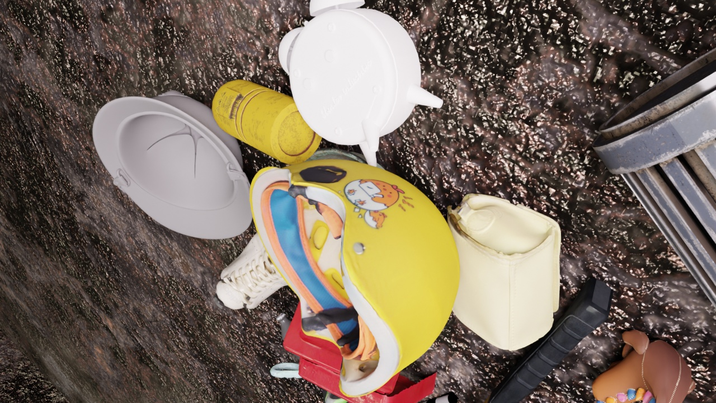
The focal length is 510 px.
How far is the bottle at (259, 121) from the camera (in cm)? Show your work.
Edge pixels: (215, 93), (318, 147)
True size ≈ 13.6 cm
Size in pixels = sqrt((318 - 215)^2 + (147 - 93)^2) = 116 px
Depth = focal length * true size / size in pixels = 510 * 13.6 / 116 = 59.8 cm
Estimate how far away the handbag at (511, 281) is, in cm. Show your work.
Edge pixels: (504, 199), (504, 350)
True size ≈ 14.6 cm
Size in pixels = 350 - 199 = 151 px
Depth = focal length * true size / size in pixels = 510 * 14.6 / 151 = 49.3 cm
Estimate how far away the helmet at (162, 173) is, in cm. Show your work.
Edge pixels: (115, 100), (245, 230)
True size ≈ 25.3 cm
Size in pixels = sqrt((245 - 115)^2 + (230 - 100)^2) = 184 px
Depth = focal length * true size / size in pixels = 510 * 25.3 / 184 = 70.1 cm
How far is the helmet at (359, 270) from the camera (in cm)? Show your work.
Edge pixels: (266, 167), (374, 392)
True size ≈ 24.3 cm
Size in pixels = sqrt((374 - 266)^2 + (392 - 167)^2) = 250 px
Depth = focal length * true size / size in pixels = 510 * 24.3 / 250 = 49.6 cm
